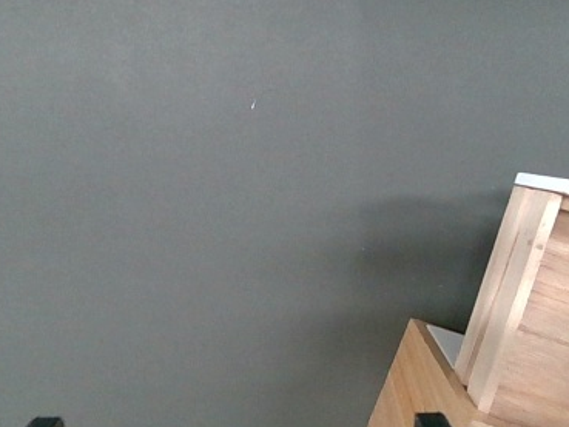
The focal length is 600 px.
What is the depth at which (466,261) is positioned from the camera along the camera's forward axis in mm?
573

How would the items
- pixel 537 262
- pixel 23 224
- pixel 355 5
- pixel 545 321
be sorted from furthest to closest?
1. pixel 23 224
2. pixel 355 5
3. pixel 545 321
4. pixel 537 262

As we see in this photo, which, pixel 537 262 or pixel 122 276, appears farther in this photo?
pixel 122 276

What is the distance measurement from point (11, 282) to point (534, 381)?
19.31 inches

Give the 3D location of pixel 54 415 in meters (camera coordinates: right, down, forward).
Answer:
(-0.238, 0.209, 0.609)

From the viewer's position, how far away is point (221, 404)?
605 mm

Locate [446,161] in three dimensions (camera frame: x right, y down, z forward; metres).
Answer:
(0.150, -0.048, 0.556)

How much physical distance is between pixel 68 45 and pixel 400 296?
0.388 metres

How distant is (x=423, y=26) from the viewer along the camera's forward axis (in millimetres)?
535

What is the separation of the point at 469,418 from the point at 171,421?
0.334 meters

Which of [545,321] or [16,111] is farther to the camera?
[16,111]

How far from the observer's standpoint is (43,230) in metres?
0.574

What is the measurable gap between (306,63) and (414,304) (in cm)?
25.1

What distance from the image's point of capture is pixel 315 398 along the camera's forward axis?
60.1 centimetres

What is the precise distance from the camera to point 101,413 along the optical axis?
0.608 m

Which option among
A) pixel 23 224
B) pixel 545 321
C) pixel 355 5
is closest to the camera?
pixel 545 321

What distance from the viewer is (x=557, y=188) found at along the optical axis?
1.309 ft

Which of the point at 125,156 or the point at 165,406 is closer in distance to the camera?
the point at 125,156

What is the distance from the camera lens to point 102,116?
554mm

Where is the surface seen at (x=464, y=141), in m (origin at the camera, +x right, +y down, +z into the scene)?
(0.166, -0.066, 0.553)

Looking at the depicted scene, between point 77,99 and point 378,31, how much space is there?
28.0 centimetres

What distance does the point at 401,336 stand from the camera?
58.8 centimetres

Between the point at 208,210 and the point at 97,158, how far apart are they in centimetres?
11.5
